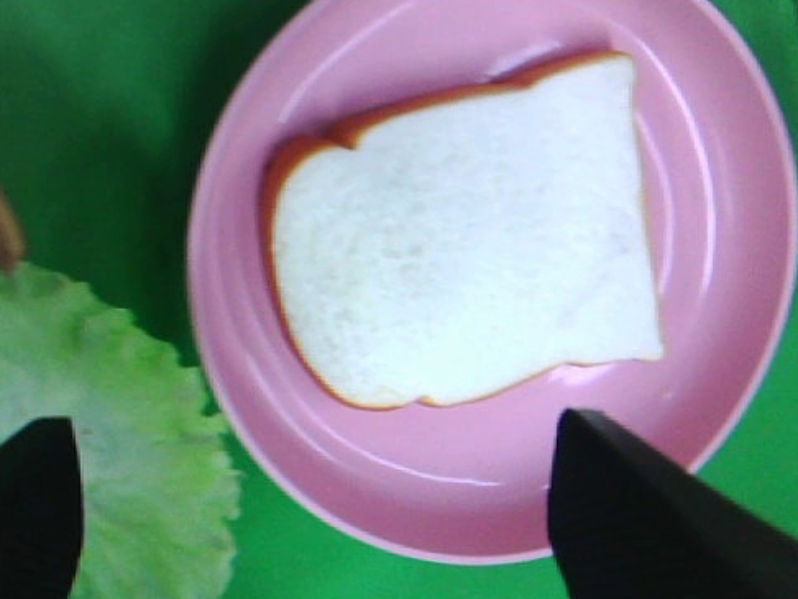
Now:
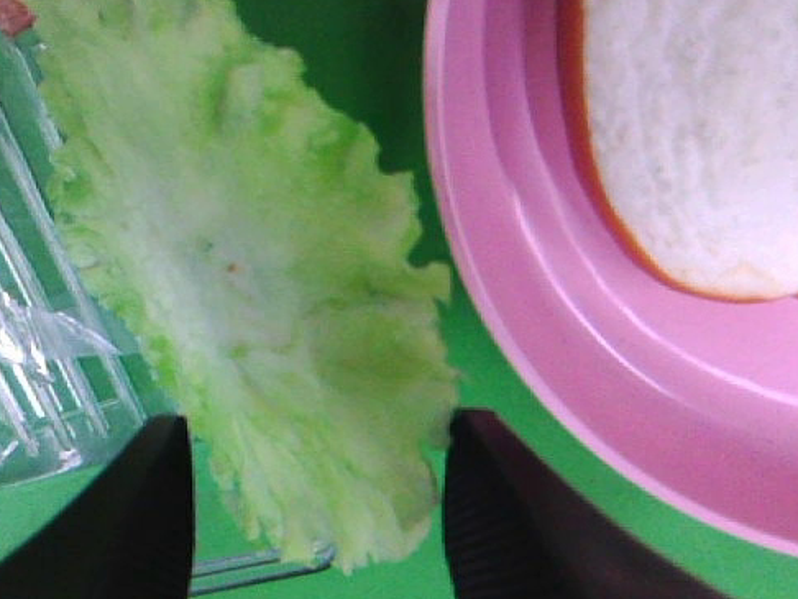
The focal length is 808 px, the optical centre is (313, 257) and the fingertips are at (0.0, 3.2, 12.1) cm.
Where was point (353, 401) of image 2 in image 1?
[175, 504]
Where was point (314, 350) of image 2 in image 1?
[147, 477]
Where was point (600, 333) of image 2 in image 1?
[313, 441]
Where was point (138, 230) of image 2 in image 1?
[3, 415]
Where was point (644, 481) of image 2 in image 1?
[358, 534]
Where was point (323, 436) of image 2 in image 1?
[156, 532]
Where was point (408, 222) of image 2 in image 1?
[199, 393]
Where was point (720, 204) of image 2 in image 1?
[364, 354]
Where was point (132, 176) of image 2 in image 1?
[5, 379]
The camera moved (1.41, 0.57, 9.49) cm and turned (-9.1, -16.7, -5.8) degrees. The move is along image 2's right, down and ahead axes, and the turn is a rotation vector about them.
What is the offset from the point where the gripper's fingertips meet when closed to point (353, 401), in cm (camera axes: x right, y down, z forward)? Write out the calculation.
Same point in image 1: (175, 504)
Lens distortion: too large to triangulate
Depth ≈ 12.6 cm
Right of the camera = (x - centre x) × depth / focal length = (353 - 313) × 12.6 / 808 = 0.6 cm
Down from the camera = (y - centre y) × depth / focal length = (401 - 257) × 12.6 / 808 = 2.2 cm
From the fingertips = (right, down, depth) - fingertips = (0.6, 2.2, 12.6) - (0.0, 3.2, 12.1) = (0.6, -1.0, 0.5) cm
If I closed now, would that point be between the fingertips? maybe
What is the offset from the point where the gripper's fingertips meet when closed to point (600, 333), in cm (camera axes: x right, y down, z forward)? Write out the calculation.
Same point in image 1: (313, 441)
Lens distortion: small
Without the rotation = (313, 441) rotated by (9.1, 16.7, 5.8) degrees = (540, 325)
Parallax in x = 540 - 600 = -60 px
Pixels from centre = 540 - 313 = 227 px
Depth = (focal length × move right - pixels from centre × move ahead) / parallax = (808 × 1.41 - 227 × 9.49) / (-60) = (1139.28 - 2154.23) / (-60) = -1014.95 / (-60) = 16.9 cm
Right of the camera = (x - centre x) × depth / focal length = (600 - 313) × 16.9 / 808 = 6.0 cm
Down from the camera = (y - centre y) × depth / focal length = (333 - 257) × 16.9 / 808 = 1.6 cm
From the fingertips = (right, down, depth) - fingertips = (6.0, 1.6, 16.9) - (0.0, 3.2, 12.1) = (6.0, -1.6, 4.8) cm
If I closed now, would that point be between the fingertips? no
